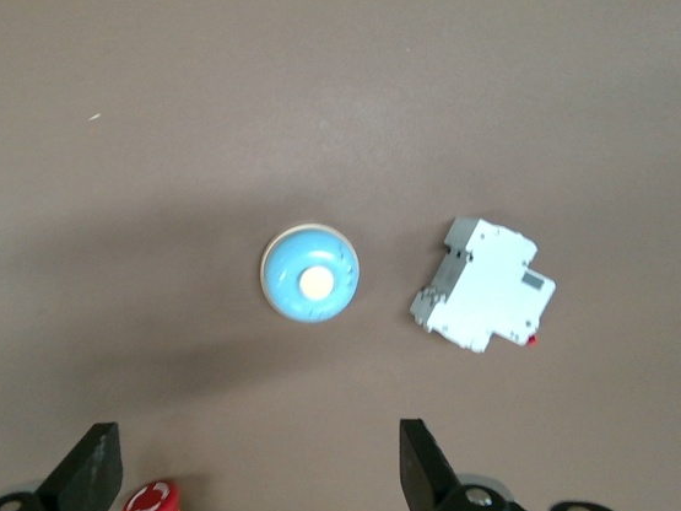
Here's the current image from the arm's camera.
Is the white breaker's width under 100 millimeters? Answer: Yes
For this image, determine the depth of the white breaker. Reply in plain English. Answer: I'd estimate 295 millimeters.
